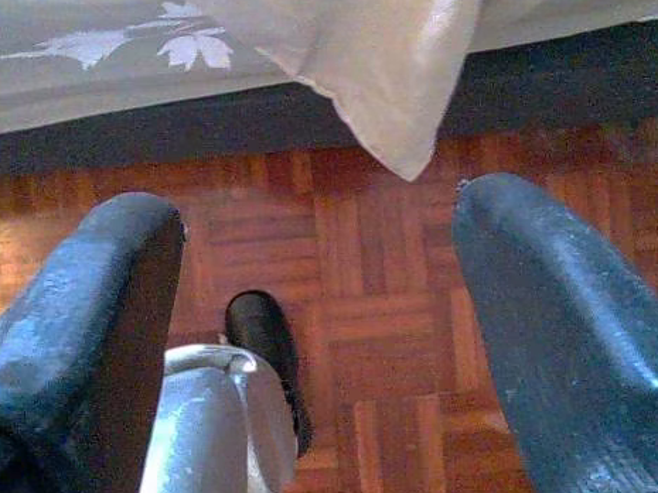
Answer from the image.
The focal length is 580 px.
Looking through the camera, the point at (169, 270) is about 8.9 cm away.
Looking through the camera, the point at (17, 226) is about 65.7 cm away.
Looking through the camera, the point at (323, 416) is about 67.6 cm away.
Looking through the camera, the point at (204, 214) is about 66.5 cm away.
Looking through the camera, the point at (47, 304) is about 6.1 cm away.
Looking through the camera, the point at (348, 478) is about 67.8 cm away.
